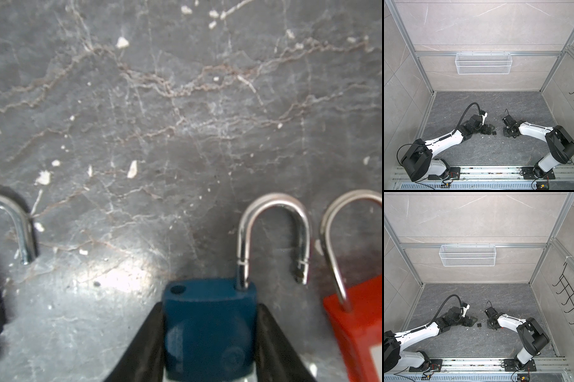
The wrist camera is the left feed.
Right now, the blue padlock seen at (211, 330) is 1.9 cm from the gripper tips.
